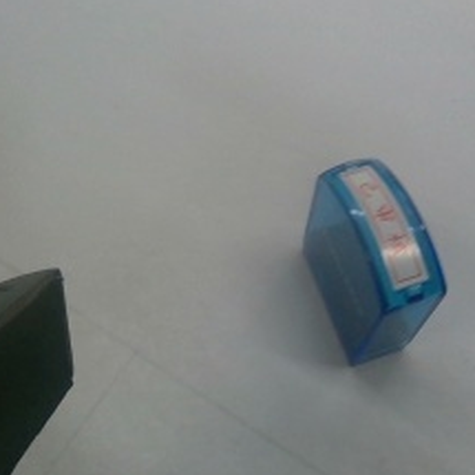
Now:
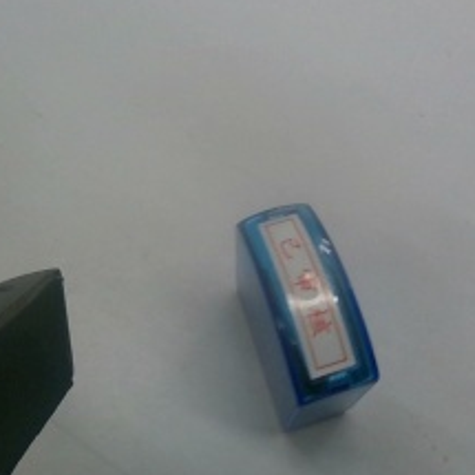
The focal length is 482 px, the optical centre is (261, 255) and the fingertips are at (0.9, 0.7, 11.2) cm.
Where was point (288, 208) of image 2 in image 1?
[361, 161]
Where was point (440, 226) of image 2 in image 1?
out of view
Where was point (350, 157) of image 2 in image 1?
[393, 136]
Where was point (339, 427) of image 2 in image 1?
[398, 361]
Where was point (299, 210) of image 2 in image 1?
[371, 162]
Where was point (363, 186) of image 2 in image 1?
[406, 160]
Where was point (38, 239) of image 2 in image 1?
[120, 211]
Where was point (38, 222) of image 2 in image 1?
[119, 197]
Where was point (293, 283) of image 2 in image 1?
[374, 215]
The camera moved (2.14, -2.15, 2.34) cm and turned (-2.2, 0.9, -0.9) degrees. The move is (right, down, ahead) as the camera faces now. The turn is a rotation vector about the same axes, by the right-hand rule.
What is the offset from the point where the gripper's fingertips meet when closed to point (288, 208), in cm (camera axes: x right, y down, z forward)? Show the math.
Same point in image 1: (361, 161)
Lens distortion: small
With the camera's turn undone = (361, 161) rotated by (2.2, -0.9, 0.9) degrees = (356, 144)
Shift in x = 356 - 288 = 68 px
Pixels from centre = 356 - 261 = 95 px
Depth = (focal length · move right - pixels from centre · move ahead) / shift = (482 · 2.14 - 95 · 2.34) / 68 = (1031.48 - 222.3) / 68 = 809.18 / 68 = 11.9 cm
Right of the camera = (x - centre x) · depth / focal length = (288 - 261) · 11.9 / 482 = 0.7 cm
Down from the camera = (y - centre y) · depth / focal length = (208 - 255) · 11.9 / 482 = -1.2 cm
From the fingertips = (right, down, depth) - fingertips = (0.7, -1.2, 11.9) - (0.9, 0.7, 11.2) = (-0.2, -1.9, 0.7) cm
Between the fingers? maybe
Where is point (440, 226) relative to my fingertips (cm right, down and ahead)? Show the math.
Same point in image 1: out of view, so can't triangulate
Depth by eye ≈ 17.9 cm
Right of the camera = (x - centre x) · depth / focal length = (440 - 261) · 17.9 / 482 = 6.6 cm
Down from the camera = (y - centre y) · depth / focal length = (226 - 255) · 17.9 / 482 = -1.1 cm
From the fingertips = (right, down, depth) - fingertips = (6.6, -1.1, 17.9) - (0.9, 0.7, 11.2) = (5.7, -1.8, 6.7) cm
Between the fingers? no
